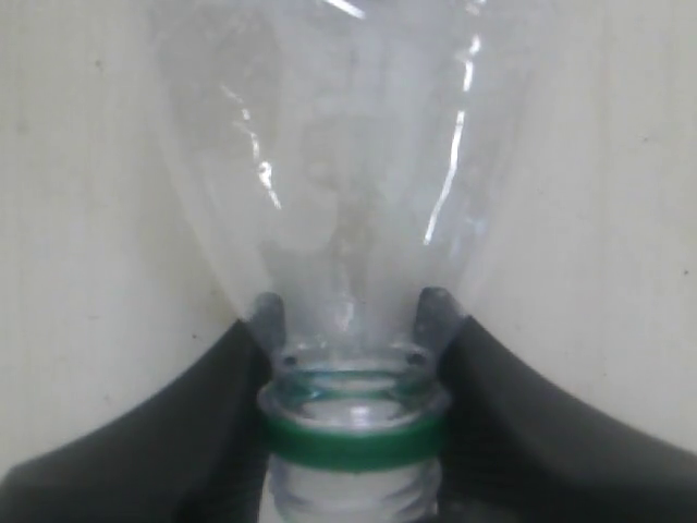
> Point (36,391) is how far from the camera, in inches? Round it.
About 5 in.
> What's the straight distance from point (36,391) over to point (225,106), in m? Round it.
Roughly 0.09 m in a straight line.
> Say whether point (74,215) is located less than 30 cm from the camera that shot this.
yes
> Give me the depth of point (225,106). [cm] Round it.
About 13 cm from the camera.
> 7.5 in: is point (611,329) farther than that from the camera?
no
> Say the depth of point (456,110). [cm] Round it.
Approximately 13 cm.
